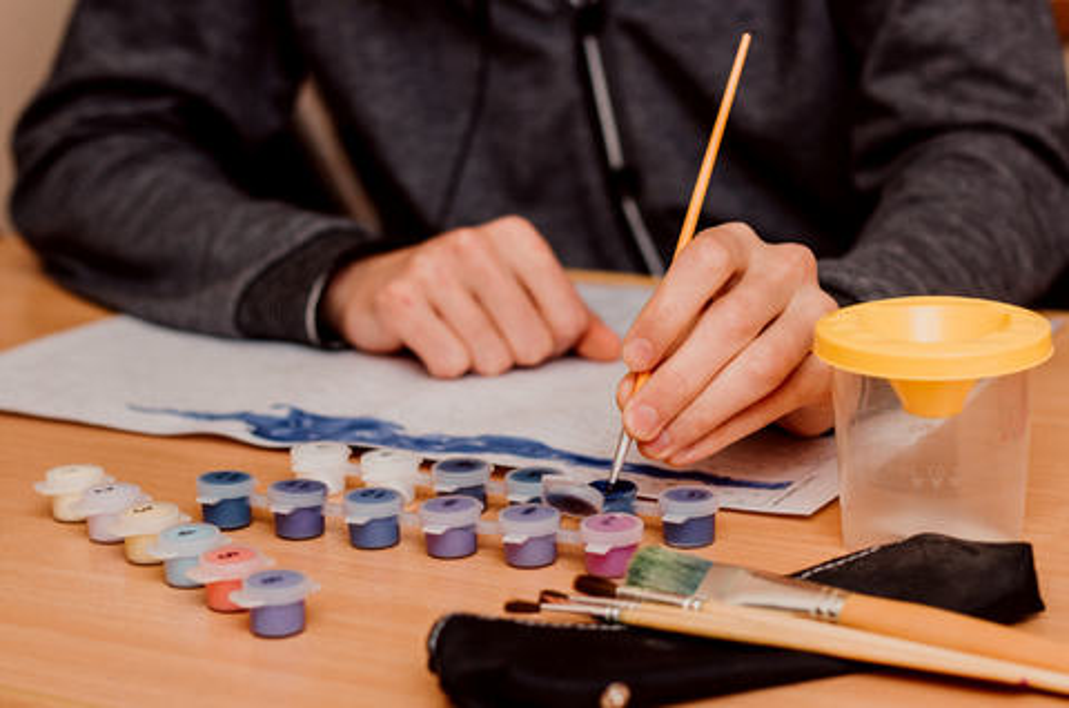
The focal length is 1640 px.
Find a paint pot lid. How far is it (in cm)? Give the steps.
Position in the image: (272, 588)
Edges: (230, 595), (317, 584)
Size in pixels = sqrt((317 - 230)^2 + (595 - 584)^2) = 88 px
Actual size: about 2.9 cm
Distance from the camera = focal length * actual size / size in pixels = 1640 * 2.9 / 88 = 54.0 cm
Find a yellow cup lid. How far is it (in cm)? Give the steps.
Position in the image: (934, 339)
Edges: (816, 339), (1050, 339)
Size in pixels = 1050 - 816 = 234 px
Actual size: about 7.9 cm
Distance from the camera = focal length * actual size / size in pixels = 1640 * 7.9 / 234 = 55.4 cm
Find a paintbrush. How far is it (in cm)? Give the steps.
Position in the image: (691, 217)
Edges: (606, 488), (744, 34)
Size in pixels = sqrt((744 - 606)^2 + (488 - 34)^2) = 475 px
Actual size: about 19.1 cm
Distance from the camera = focal length * actual size / size in pixels = 1640 * 19.1 / 475 = 65.9 cm
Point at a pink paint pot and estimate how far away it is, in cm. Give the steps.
Position in the image: (226, 573)
Edges: (206, 591), (257, 548)
Size in pixels = sqrt((257 - 206)^2 + (591 - 548)^2) = 67 px
Actual size: about 2.3 cm
Distance from the camera = focal length * actual size / size in pixels = 1640 * 2.3 / 67 = 56.3 cm
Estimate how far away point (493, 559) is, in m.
0.596
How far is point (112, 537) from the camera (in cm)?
61.9
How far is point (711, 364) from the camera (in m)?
0.630
